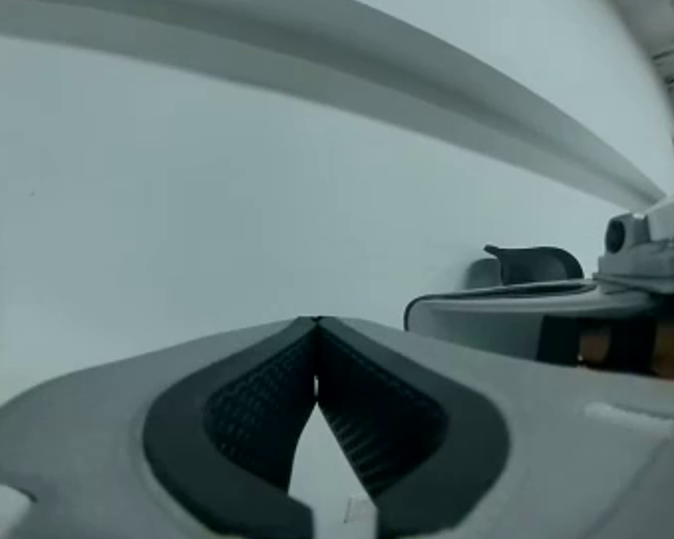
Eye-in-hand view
1. Estimate the distance between the camera and the surface at (x=82, y=92).
36.4 centimetres
2. Can you tell me which is farther away, the surface at (x=297, y=2) or the surface at (x=179, y=398)?
The surface at (x=297, y=2)
3. How far is the surface at (x=418, y=265) located from the surface at (x=523, y=235)?
45.4 centimetres
